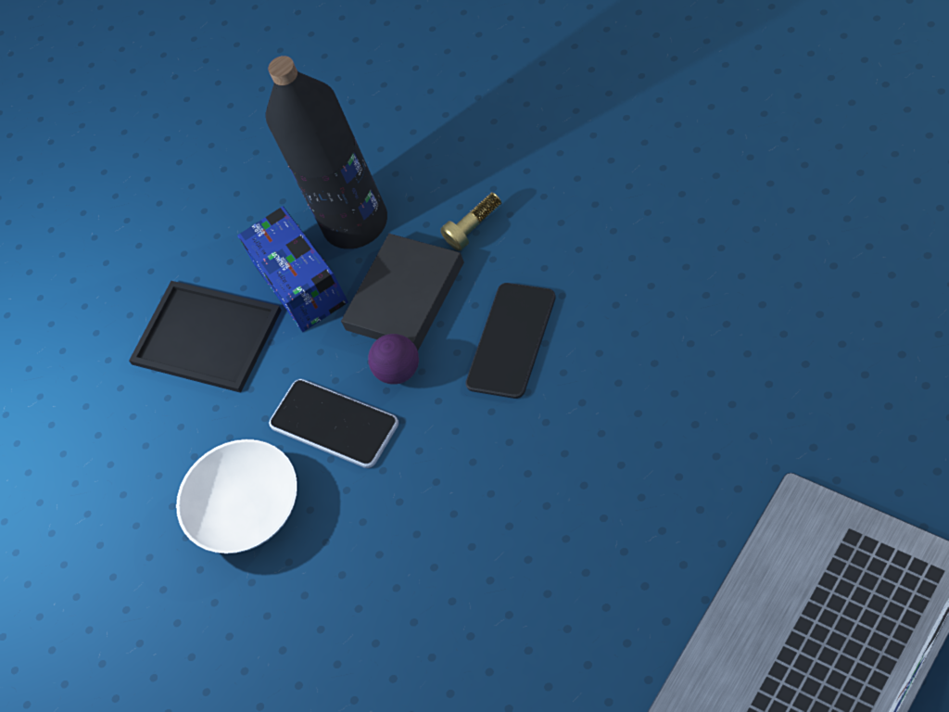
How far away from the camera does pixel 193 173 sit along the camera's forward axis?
8.074 ft

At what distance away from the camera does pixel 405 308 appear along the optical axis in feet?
7.36

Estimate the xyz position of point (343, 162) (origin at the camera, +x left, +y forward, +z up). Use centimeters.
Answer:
(15.8, 220.6, 23.2)

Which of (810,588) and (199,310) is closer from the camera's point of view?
(810,588)

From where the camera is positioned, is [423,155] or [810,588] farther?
[423,155]

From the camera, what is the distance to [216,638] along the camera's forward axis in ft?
6.87

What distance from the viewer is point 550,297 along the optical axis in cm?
222.4

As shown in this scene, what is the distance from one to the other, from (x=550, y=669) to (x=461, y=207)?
0.64 metres

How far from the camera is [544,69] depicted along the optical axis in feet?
7.94

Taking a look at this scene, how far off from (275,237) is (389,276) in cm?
15.1

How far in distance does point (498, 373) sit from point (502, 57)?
19.41 inches

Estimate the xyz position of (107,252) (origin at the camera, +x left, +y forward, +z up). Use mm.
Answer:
(484, 2423, 137)

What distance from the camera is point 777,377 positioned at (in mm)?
2108

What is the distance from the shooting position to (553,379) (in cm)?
217.3

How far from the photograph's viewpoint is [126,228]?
7.997 ft

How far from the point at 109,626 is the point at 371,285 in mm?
519

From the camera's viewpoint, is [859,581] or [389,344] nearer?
[859,581]

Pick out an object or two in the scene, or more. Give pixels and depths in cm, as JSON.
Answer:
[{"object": "bolt", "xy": [469, 222], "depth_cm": 228.4}]
